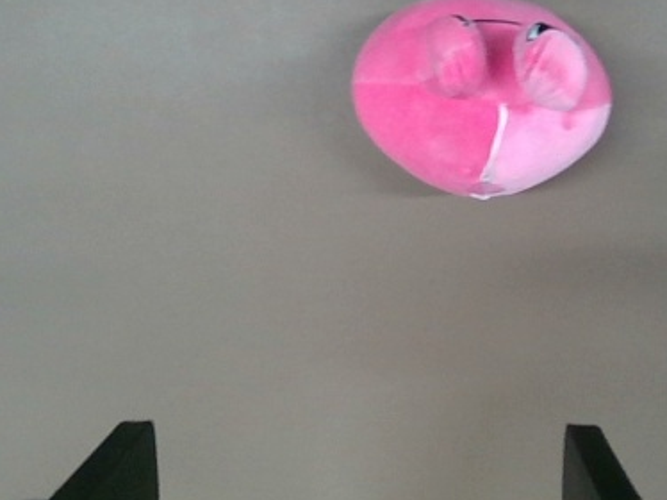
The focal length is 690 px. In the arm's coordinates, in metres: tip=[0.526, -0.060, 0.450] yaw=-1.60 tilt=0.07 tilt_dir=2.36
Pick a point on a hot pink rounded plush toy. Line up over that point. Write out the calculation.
Hot pink rounded plush toy: at (482, 93)
Spot straight below the gripper: (417, 202)
Gap right in the picture ≈ 0.048 m
Gap up in the picture ≈ 0.091 m
Picture right, in the arm's axes = (cos(yaw), sin(yaw)) = (cos(-1.60), sin(-1.60)) = (-0.029, -1.000)
Picture up, in the arm's axes = (-sin(yaw), cos(yaw)) = (1.000, -0.029)
Move = gap right × picture right + gap up × picture up = 0.048 × (-0.029, -1.000) + 0.091 × (1.000, -0.029) = (0.090, -0.051) m
New position = tip + move = (0.526, -0.060) + (0.090, -0.051) = (0.616, -0.111) m
Distance to move = √(0.090² + (-0.051)²) = 0.103 m
Lined up before the move (within 0.02 m)? 0.103 ≥ 0.02, so no
